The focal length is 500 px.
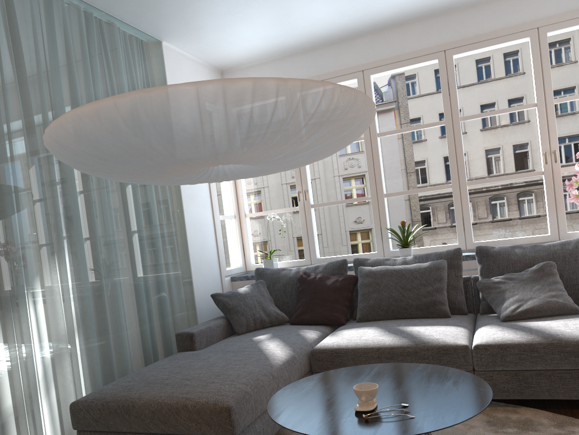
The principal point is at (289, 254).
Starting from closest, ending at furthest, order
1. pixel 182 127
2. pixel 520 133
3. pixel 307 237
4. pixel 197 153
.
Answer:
pixel 182 127
pixel 197 153
pixel 307 237
pixel 520 133

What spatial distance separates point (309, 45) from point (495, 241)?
2342 millimetres

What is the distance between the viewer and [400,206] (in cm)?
5887

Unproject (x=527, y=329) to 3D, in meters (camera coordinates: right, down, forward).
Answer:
(1.34, 0.42, 2.83)

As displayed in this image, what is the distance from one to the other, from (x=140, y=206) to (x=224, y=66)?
1913 mm

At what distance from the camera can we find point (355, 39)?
437cm

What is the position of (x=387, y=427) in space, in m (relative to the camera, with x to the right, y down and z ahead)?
(0.31, 0.55, 1.60)

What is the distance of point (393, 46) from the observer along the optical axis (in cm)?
426

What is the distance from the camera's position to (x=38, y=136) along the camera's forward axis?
281cm

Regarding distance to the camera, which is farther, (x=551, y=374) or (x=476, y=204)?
(x=476, y=204)

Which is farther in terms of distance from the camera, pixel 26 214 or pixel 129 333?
pixel 129 333

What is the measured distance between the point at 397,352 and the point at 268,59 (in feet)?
10.1

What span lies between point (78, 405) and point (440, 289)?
2.37m

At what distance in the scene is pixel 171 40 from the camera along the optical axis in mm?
4010

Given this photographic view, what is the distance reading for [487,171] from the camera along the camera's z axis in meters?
54.5

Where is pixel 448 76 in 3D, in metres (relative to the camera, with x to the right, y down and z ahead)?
(1.31, -1.47, 4.11)

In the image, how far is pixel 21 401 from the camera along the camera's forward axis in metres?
2.55

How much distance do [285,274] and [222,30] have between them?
2002 millimetres

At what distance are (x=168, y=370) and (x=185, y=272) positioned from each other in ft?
4.11

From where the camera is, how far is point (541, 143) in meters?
3.89

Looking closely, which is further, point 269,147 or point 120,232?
point 120,232

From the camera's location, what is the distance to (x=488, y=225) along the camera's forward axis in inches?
2155

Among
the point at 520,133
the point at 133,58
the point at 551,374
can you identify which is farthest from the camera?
the point at 520,133
